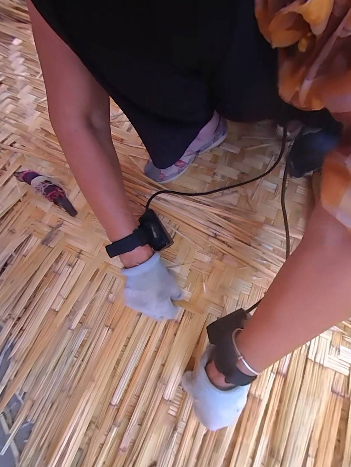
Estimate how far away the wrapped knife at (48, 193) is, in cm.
45.4
